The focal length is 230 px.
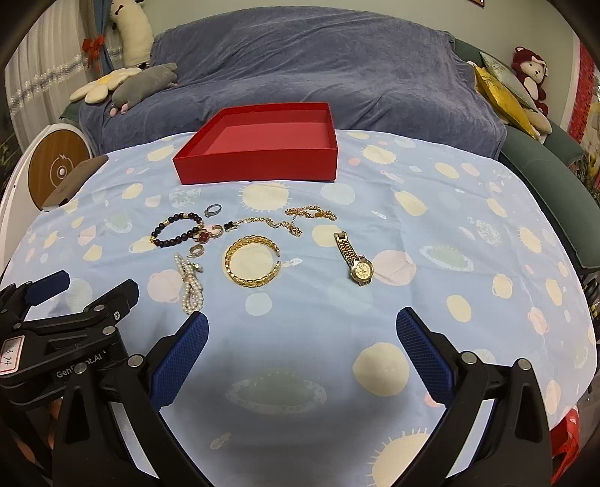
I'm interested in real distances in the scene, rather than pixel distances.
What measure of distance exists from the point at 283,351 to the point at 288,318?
3.0 centimetres

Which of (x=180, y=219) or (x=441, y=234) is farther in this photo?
(x=180, y=219)

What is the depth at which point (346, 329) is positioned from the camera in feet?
0.595

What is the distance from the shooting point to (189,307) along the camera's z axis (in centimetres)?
19.0

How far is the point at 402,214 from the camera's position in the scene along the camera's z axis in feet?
0.885

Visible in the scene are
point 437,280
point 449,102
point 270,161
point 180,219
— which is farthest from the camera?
point 449,102

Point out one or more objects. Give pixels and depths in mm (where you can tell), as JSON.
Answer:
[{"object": "blue-covered sofa", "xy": [319, 71], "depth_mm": 913}, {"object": "gold watch", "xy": [354, 258], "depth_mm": 229}, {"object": "dark bead bracelet", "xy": [176, 230]}, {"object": "planet-print cloth", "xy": [431, 240], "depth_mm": 245}, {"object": "small silver ring", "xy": [213, 210]}, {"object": "shallow red box", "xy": [258, 150]}]

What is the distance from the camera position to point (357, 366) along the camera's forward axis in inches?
6.28

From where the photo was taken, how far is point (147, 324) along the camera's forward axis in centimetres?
17.6

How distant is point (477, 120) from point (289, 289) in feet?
3.743

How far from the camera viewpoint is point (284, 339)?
0.177 meters

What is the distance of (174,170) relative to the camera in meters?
0.355

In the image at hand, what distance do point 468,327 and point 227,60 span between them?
1.472 meters

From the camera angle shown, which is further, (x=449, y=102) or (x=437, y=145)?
(x=449, y=102)

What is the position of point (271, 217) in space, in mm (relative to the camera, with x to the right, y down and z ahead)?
(-34, -31, 271)

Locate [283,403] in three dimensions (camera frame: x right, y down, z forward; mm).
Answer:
(-12, 119, 142)

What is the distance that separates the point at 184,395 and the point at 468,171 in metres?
0.560

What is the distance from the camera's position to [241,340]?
0.575 ft
